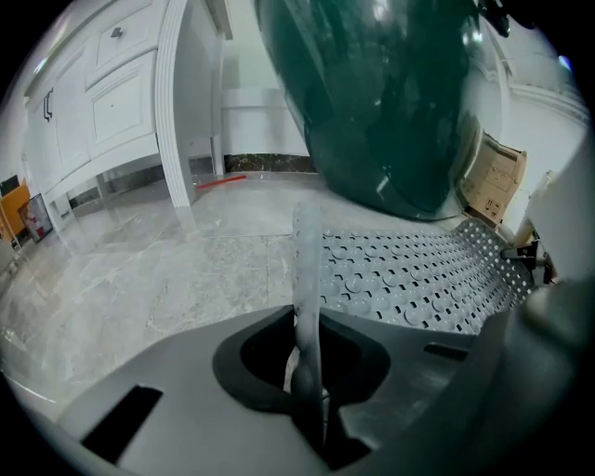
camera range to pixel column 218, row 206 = 12.7 inches
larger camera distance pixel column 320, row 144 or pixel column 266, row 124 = pixel column 266, row 124
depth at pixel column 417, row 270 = 7.1 inches
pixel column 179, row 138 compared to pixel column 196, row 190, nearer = pixel column 179, row 138
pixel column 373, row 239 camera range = 9.5 inches
